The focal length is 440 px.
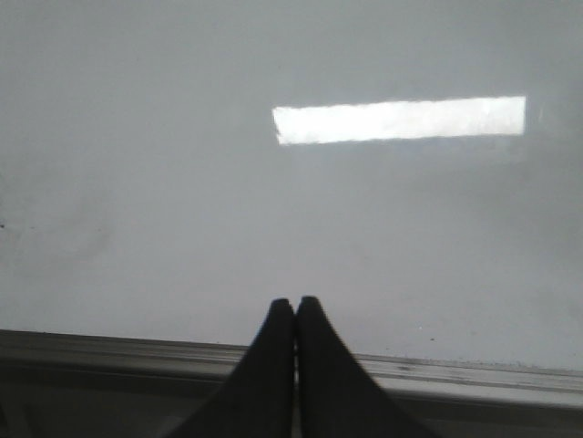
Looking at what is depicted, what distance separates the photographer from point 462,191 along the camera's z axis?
0.279 meters

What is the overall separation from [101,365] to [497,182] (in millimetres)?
268

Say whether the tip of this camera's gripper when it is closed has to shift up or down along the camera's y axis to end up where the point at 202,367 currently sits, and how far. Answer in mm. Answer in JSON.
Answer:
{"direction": "down", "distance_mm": 62}

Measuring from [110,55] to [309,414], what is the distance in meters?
0.349

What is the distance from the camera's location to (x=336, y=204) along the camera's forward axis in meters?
0.288

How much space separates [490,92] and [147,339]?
10.65 inches

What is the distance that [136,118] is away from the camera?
329 mm

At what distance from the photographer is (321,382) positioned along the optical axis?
7.5cm

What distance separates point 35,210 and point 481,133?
309 millimetres

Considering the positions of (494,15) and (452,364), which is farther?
(494,15)

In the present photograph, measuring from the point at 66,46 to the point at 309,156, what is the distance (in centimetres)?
21.9

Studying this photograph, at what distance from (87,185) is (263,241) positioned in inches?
5.36

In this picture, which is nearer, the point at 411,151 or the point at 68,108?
the point at 411,151

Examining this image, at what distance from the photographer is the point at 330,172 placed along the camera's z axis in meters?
0.295

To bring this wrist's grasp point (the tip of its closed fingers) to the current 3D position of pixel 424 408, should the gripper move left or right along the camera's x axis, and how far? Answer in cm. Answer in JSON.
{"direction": "right", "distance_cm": 7.2}

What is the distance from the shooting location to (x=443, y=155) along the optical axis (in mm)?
287

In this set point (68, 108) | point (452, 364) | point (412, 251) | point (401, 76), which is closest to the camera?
point (452, 364)

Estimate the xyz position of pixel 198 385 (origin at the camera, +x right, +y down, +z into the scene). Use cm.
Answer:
(-5.9, 10.7, 27.4)

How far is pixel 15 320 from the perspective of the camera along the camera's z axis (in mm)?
298

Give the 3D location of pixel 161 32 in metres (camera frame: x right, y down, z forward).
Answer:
(-0.102, -0.136, 0.345)

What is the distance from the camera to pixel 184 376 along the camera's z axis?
0.268m

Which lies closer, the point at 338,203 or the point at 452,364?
the point at 452,364

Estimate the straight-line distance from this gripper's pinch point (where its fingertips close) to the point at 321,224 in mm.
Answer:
171

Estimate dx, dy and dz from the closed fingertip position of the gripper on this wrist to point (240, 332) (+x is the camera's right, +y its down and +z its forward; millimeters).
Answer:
(-34, 44, 157)

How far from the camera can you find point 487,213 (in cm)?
27.2

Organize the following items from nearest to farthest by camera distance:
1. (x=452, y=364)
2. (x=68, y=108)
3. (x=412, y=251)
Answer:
(x=452, y=364)
(x=412, y=251)
(x=68, y=108)

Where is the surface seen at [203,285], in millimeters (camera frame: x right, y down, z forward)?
(-59, 48, 286)
